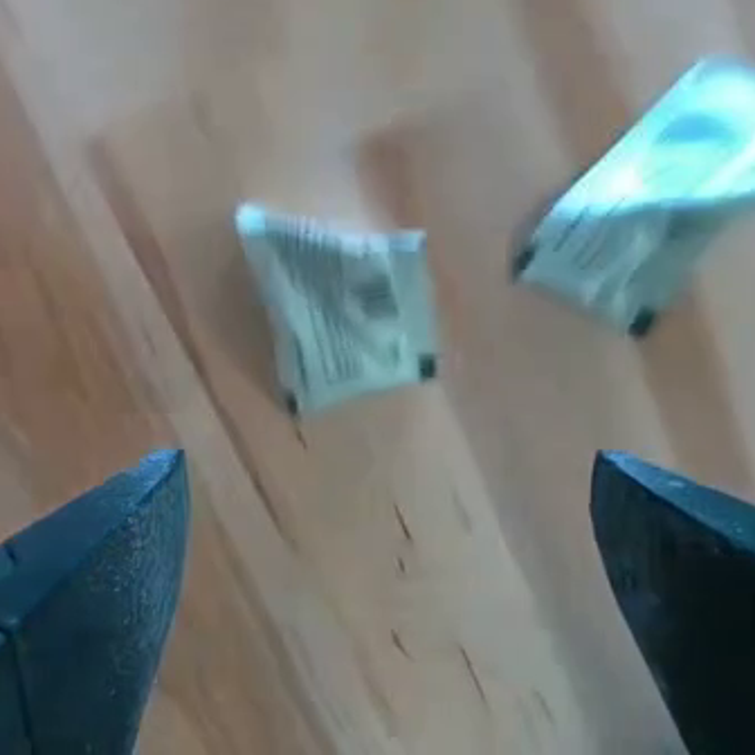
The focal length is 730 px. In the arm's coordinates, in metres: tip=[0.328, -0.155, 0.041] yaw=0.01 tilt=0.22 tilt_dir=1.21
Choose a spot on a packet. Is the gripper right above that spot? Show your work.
Packet: pixel (342, 279)
Going straight down, the gripper lands at: (361, 402)
Gap right in the picture ≈ -0.006 m
Gap up in the picture ≈ 0.027 m
Picture right, in the arm's axes = (cos(yaw), sin(yaw)) = (cos(0.01), sin(0.01)) = (1.000, 0.010)
Picture up, in the arm's axes = (-sin(yaw), cos(yaw)) = (-0.010, 1.000)
Move = gap right × picture right + gap up × picture up = -0.006 × (1.000, 0.010) + 0.027 × (-0.010, 1.000) = (-0.006, 0.027) m
Goal = tip + move = (0.328, -0.155) + (-0.006, 0.027) = (0.322, -0.128) m
Distance to move = √((-0.006)² + 0.027²) = 0.028 m
Lined up (within 0.02 m)? 0.028 ≥ 0.02, so no
